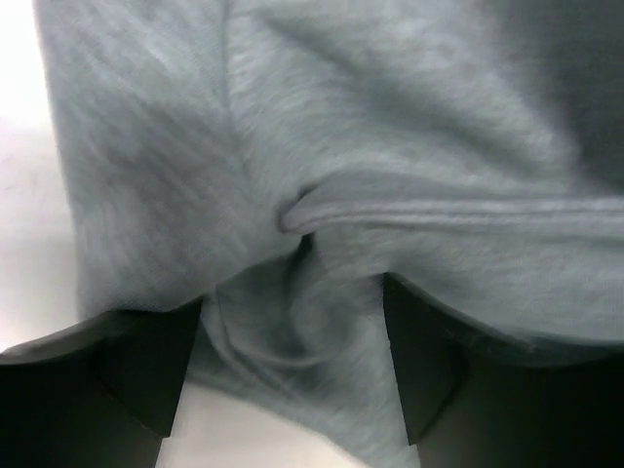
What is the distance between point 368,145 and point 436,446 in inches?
3.69

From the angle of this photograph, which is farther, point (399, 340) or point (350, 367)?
point (350, 367)

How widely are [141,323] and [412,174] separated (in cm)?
10.1

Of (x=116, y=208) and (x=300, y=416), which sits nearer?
(x=116, y=208)

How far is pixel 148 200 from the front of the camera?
12.3cm

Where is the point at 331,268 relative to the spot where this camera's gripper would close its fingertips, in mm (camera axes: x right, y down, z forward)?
(14, -3, -5)

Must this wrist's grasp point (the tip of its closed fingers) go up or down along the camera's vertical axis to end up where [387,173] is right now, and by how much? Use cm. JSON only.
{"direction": "up", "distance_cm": 3.8}

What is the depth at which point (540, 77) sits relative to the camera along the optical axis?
13.2cm

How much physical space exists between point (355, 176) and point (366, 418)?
0.338 ft

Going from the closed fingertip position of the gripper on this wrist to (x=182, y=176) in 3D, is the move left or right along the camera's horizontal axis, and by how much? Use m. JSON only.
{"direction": "left", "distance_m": 0.035}

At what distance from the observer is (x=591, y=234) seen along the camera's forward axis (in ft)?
0.485

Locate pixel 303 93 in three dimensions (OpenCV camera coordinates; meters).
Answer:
(-0.001, -0.046, 0.126)

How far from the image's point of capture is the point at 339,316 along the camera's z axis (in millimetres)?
152

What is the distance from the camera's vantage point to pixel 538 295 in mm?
157

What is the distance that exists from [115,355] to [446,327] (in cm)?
7.5

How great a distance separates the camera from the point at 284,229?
0.450 feet

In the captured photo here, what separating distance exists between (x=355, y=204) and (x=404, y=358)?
53 millimetres

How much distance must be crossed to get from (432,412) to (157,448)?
7.7cm

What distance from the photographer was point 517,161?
139 mm

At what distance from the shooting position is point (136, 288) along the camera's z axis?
12.6 cm

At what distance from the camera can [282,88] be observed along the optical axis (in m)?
0.124

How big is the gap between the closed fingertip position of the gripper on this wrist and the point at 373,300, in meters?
0.034

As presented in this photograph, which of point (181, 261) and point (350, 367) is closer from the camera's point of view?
point (181, 261)

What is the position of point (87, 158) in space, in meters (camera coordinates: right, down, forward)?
(-0.069, -0.023, 0.119)

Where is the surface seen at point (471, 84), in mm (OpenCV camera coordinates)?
(55, -49, 128)
